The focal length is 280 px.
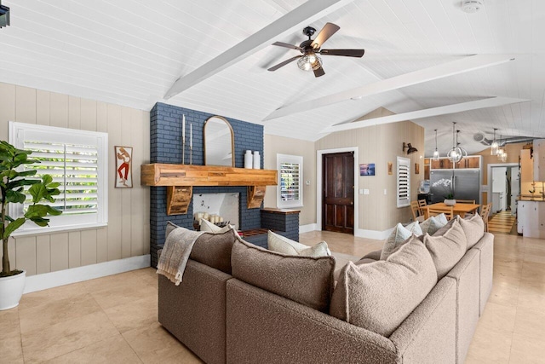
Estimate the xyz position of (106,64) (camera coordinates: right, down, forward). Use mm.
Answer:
(-1961, -1384, 3326)

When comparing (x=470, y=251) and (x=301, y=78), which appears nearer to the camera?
(x=470, y=251)

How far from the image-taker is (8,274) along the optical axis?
113 inches

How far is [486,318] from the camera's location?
2604 millimetres

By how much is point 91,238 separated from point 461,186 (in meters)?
11.6

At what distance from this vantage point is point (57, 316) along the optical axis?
271 centimetres

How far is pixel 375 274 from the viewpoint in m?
1.20

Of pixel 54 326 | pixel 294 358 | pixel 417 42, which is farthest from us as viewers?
pixel 417 42

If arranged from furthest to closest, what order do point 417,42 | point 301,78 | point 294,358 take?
point 301,78, point 417,42, point 294,358

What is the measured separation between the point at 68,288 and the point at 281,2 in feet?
13.4

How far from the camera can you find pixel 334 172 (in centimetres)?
718

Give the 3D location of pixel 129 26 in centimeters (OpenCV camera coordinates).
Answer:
(-150, -162, 295)

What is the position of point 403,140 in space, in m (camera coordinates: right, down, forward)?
(3.33, -1.06, 7.19)

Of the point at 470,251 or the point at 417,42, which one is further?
the point at 417,42

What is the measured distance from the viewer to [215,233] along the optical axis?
209 centimetres

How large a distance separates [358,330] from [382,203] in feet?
18.5

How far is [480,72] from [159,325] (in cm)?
476

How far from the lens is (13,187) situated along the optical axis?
9.45ft

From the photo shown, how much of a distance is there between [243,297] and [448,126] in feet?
27.8

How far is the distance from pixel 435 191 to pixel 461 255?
10.3m

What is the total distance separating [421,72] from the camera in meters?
3.65

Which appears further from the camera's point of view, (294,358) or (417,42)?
(417,42)

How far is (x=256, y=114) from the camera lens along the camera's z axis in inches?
206
